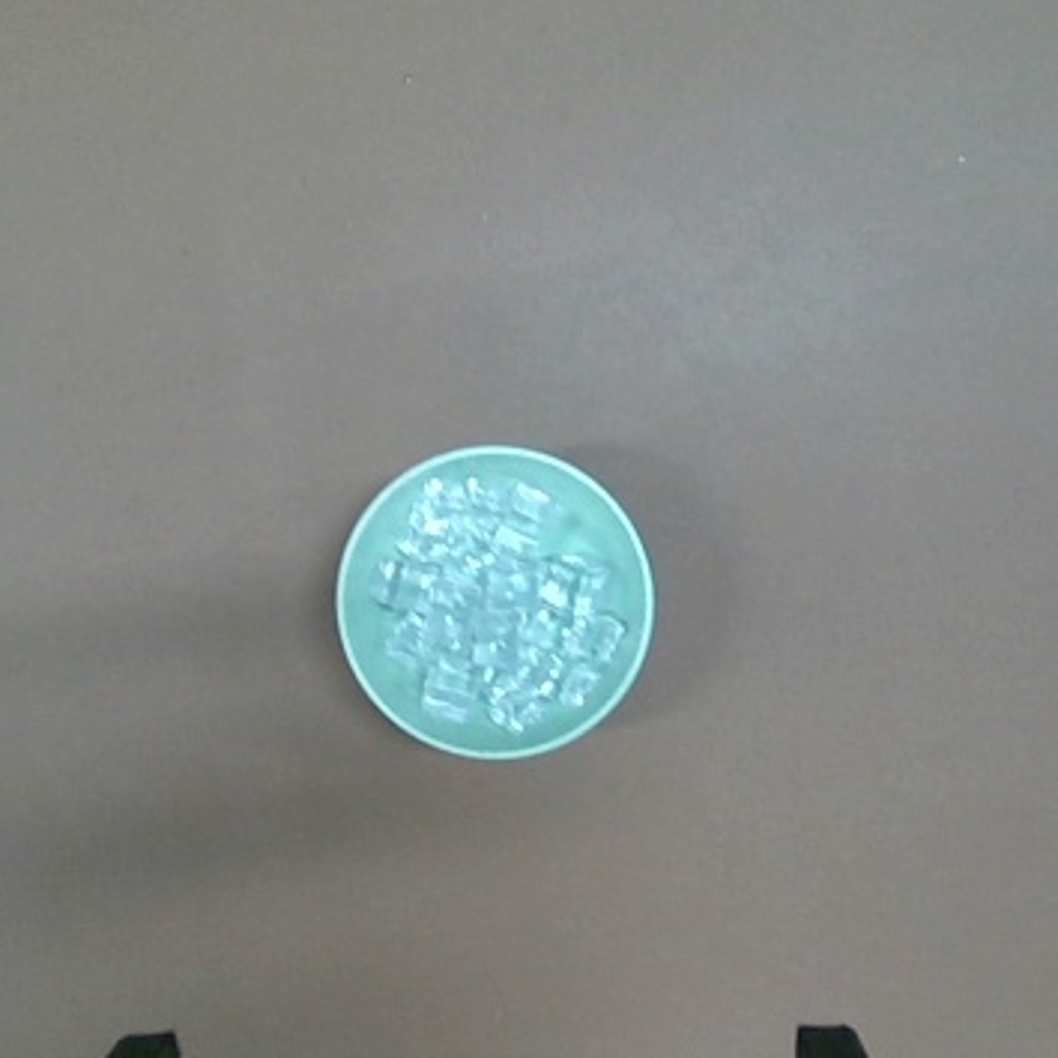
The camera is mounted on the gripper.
Prompt: Quick check: is the bowl located at column 357, row 620 more than 10 in wide?
[a] Yes
[b] No
Response: b

Prompt: What is the camera-frame offset (left/right, up/down, forward/back) of the ice located at column 494, row 593 relative to the bowl located at column 357, row 620?
[a] left: 2.3 in, up: 0.5 in and forward: 0.7 in
[b] right: 2.3 in, up: 0.5 in and forward: 0.7 in
Response: b

